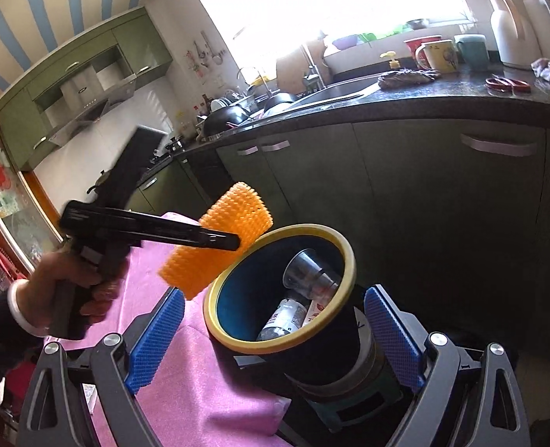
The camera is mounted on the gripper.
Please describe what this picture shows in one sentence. In a kitchen with dark green cabinets, a hand holds a black device near an orange textured object, beside a yellow-rimmed bin containing discarded items, with a gripper's blue-padded fingers in the foreground.
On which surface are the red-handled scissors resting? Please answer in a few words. On the dark kitchen countertop.
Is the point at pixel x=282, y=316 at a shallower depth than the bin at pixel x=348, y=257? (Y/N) N
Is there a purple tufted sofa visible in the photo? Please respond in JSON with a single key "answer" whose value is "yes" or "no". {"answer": "no"}
